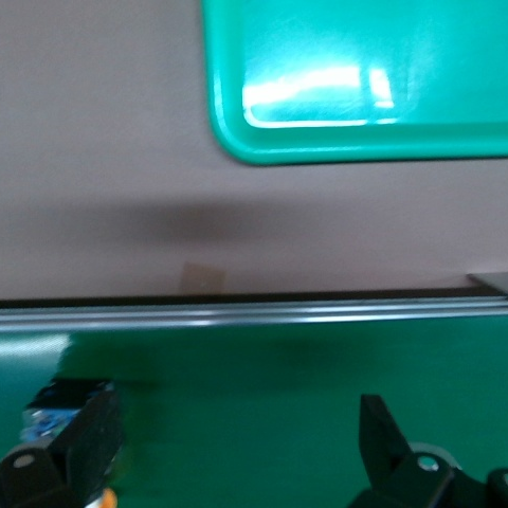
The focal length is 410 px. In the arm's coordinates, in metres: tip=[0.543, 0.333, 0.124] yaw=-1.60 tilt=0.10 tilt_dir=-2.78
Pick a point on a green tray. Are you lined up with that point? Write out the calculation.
Green tray: at (318, 79)
Going straight down, the gripper lands at: (245, 343)
Gap right in the picture ≈ 0.049 m
Gap up in the picture ≈ 0.147 m
Picture right, in the arm's axes = (cos(yaw), sin(yaw)) = (cos(-1.60), sin(-1.60)) = (-0.029, -1.000)
Picture up, in the arm's axes = (-sin(yaw), cos(yaw)) = (1.000, -0.029)
Move = gap right · picture right + gap up · picture up = 0.049 · (-0.029, -1.000) + 0.147 · (1.000, -0.029) = (0.146, -0.053) m
New position = tip + move = (0.543, 0.333) + (0.146, -0.053) = (0.689, 0.280) m
Distance to move = √(0.146² + (-0.053)²) = 0.155 m
Lined up (within 0.02 m)? 0.155 ≥ 0.02, so no
